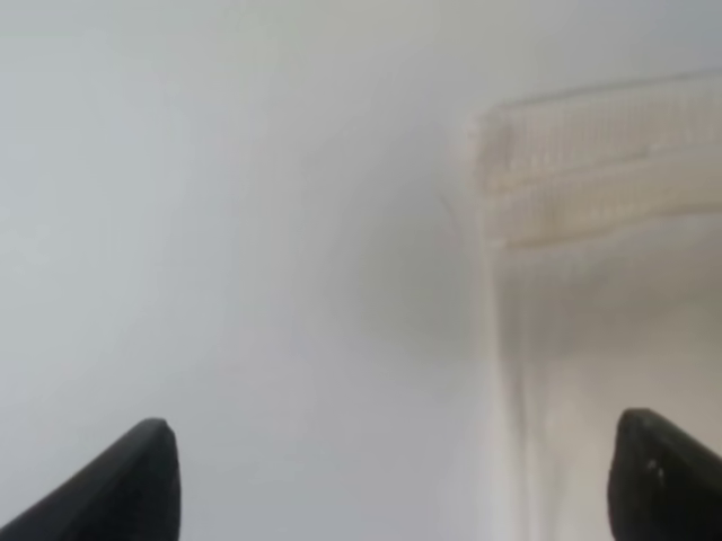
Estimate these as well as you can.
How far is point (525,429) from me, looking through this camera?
about 18.7cm

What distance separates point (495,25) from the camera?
about 15.6cm

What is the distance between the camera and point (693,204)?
about 16.7cm

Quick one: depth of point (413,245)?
about 17.3cm

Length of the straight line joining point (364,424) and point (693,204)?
about 10.1cm

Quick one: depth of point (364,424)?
about 18.9cm

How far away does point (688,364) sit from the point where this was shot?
about 18.0cm

